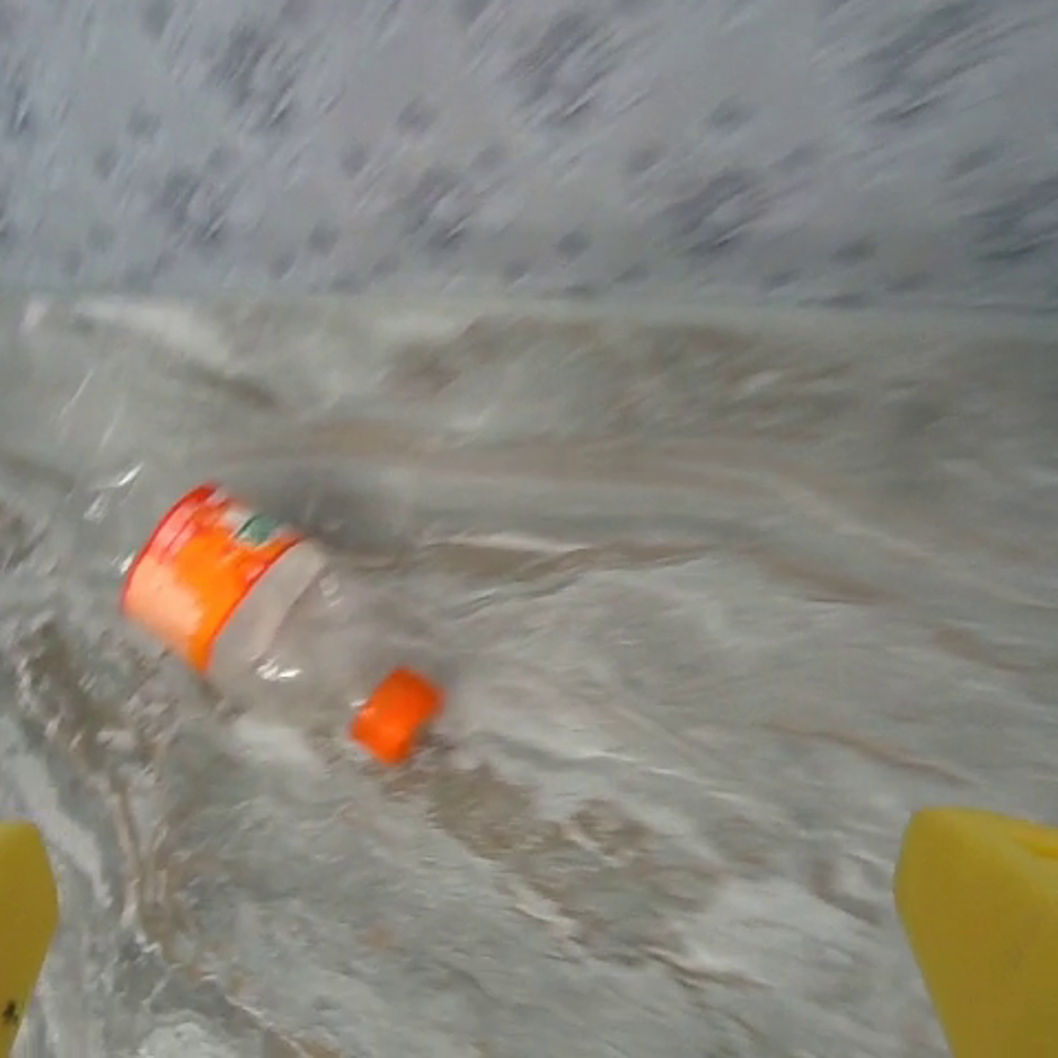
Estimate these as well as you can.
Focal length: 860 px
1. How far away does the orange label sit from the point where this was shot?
around 29.0cm
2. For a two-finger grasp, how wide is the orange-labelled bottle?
around 4.9cm
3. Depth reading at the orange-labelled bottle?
around 28.5cm
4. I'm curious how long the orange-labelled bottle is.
around 11.3cm
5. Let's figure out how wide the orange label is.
around 5.3cm
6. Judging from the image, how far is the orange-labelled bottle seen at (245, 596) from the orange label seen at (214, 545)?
around 2.1cm
